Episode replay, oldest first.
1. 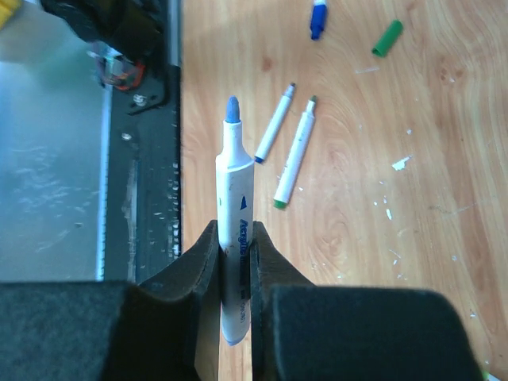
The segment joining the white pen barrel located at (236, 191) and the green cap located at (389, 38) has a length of 0.25 meters.
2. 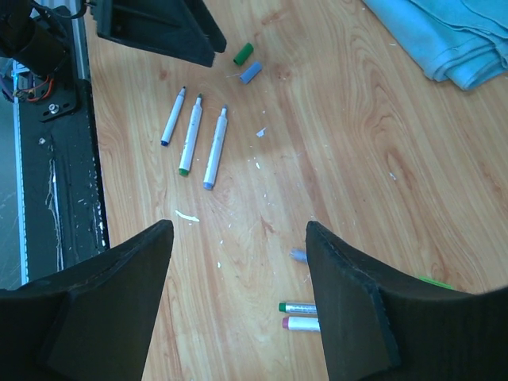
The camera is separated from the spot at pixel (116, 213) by 0.40 meters.
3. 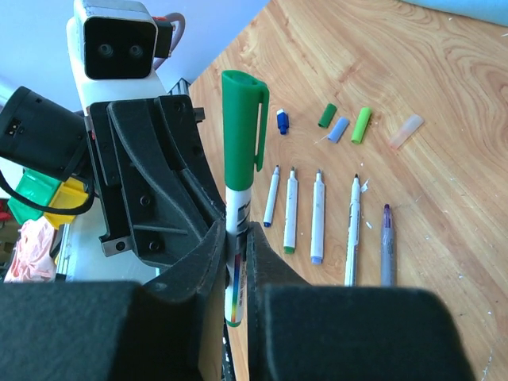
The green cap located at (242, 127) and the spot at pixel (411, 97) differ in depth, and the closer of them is the green cap located at (242, 127).
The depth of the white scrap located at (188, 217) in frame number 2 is 0.38 meters.
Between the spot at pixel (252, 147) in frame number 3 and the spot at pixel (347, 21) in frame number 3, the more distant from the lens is the spot at pixel (347, 21) in frame number 3.
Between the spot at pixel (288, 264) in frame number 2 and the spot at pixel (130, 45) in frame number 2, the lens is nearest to the spot at pixel (130, 45) in frame number 2.
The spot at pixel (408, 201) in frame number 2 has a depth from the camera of 0.33 meters.
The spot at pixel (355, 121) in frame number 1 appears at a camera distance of 0.28 meters.
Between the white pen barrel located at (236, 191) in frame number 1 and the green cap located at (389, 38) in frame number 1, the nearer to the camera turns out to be the white pen barrel.
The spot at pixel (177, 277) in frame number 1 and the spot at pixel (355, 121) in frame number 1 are 0.24 meters apart.
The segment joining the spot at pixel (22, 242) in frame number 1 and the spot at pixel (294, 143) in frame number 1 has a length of 0.46 meters.
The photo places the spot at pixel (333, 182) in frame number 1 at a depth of 0.28 meters.
